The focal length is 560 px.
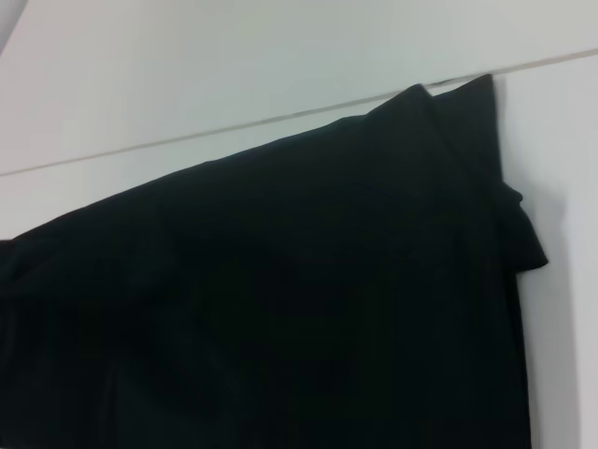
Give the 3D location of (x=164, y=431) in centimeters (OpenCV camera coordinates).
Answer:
(-8.7, 12.8, 35.6)

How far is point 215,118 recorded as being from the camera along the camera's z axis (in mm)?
500

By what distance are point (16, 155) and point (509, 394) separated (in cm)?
62.2

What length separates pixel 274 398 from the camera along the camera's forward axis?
1.092 feet

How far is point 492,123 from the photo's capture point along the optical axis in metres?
0.343

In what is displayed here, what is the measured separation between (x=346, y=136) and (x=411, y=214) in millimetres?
83

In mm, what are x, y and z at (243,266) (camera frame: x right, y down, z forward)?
(-41, 27, 382)

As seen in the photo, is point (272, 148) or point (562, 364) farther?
point (272, 148)

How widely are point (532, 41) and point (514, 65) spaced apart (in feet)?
0.062

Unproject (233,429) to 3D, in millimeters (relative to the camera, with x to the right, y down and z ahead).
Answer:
(-42, 120, 336)

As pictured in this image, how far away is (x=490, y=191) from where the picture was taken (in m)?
0.324

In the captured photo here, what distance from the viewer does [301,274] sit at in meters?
0.357

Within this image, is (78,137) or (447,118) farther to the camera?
(78,137)

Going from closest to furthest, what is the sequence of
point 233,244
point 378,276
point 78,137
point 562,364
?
point 562,364
point 378,276
point 233,244
point 78,137

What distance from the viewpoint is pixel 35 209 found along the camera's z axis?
595 millimetres

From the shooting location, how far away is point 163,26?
63.0cm

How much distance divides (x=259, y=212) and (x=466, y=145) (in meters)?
0.142

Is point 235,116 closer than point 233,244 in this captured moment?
No

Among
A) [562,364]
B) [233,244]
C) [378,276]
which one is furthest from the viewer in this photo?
[233,244]

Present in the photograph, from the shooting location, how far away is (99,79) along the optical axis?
65.6cm

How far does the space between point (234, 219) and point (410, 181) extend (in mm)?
125

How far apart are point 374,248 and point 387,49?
0.167 metres

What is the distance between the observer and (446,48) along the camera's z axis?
39.2 cm
